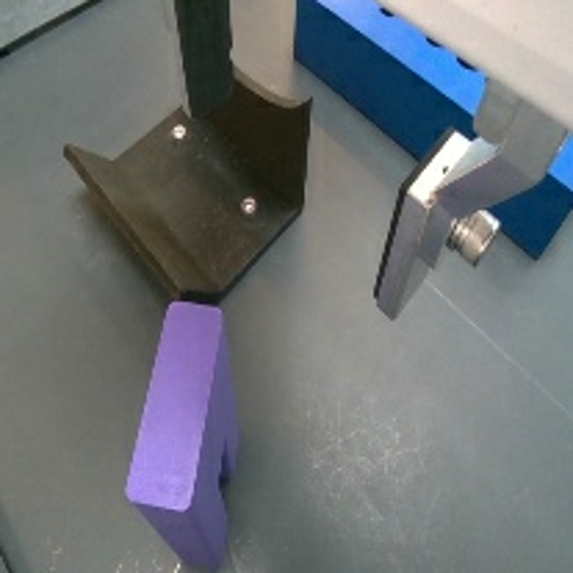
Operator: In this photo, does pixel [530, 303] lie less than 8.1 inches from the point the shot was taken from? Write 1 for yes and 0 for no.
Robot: 0
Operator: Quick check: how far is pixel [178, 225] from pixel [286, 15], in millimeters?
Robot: 209 millimeters
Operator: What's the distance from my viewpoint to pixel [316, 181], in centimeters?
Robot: 31.5 centimeters
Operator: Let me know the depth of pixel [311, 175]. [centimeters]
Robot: 31.7 centimeters
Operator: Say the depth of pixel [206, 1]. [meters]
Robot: 0.141 meters
